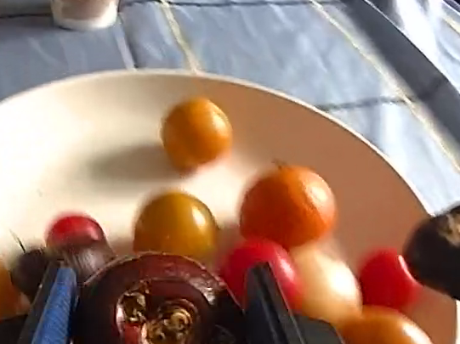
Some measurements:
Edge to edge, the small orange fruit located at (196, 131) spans four centimetres.
